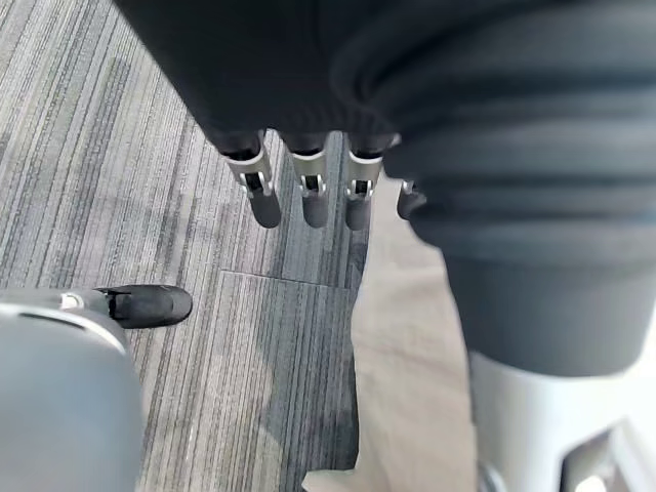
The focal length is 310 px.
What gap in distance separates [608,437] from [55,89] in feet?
2.409

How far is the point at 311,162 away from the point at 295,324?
46.4cm

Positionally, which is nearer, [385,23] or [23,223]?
[385,23]

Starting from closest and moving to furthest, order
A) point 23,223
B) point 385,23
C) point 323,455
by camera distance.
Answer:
1. point 385,23
2. point 23,223
3. point 323,455

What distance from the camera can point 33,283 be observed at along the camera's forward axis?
44.3cm

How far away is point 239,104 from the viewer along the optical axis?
0.079m

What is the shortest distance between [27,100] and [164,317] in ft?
1.318

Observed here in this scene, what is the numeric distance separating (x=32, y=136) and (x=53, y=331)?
18.01 inches

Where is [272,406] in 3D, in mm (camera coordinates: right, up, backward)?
(-111, -261, -539)

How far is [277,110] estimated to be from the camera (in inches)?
3.14

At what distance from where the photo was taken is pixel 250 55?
0.208 feet

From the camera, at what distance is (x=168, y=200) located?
0.531 m

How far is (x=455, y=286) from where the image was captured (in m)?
0.067

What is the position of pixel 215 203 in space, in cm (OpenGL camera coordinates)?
(-21.7, 9.4, -55.9)

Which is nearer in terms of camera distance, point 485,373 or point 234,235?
point 485,373

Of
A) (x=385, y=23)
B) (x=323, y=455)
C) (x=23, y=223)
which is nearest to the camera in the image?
(x=385, y=23)

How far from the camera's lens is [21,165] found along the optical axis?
0.460 metres

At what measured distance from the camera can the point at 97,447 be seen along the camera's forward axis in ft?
0.605

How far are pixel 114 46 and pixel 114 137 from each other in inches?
6.85

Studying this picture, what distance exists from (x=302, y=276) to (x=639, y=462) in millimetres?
493

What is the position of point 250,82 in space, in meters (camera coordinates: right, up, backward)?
(-0.019, 0.040, -0.071)

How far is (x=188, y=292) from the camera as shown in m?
0.517

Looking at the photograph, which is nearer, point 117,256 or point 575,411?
point 575,411
